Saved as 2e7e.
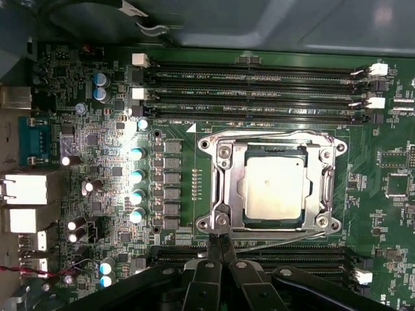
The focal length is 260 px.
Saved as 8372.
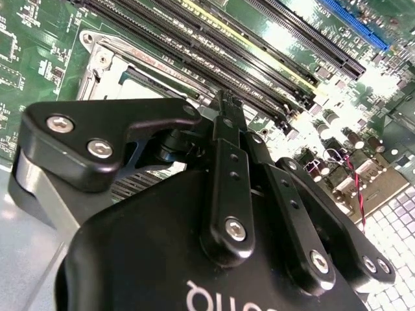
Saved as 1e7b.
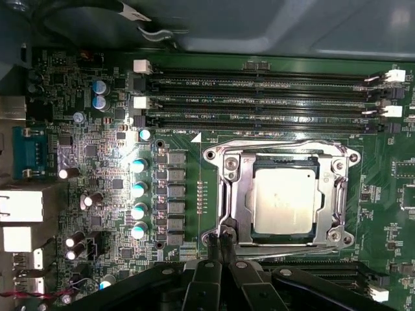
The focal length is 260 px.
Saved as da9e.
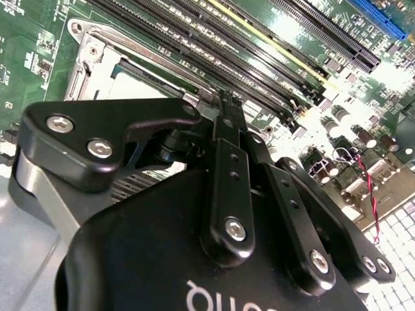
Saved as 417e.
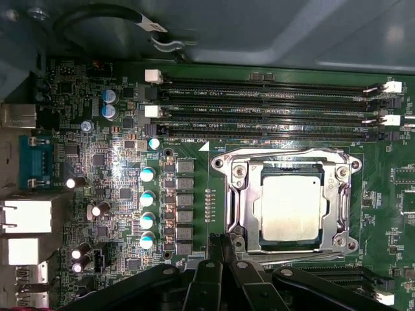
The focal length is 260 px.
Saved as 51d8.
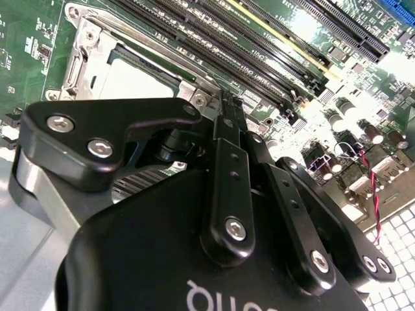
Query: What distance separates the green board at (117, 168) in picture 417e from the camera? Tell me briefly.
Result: Roughly 163 mm.
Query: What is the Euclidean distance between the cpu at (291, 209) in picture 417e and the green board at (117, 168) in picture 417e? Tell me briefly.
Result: Approximately 115 mm.
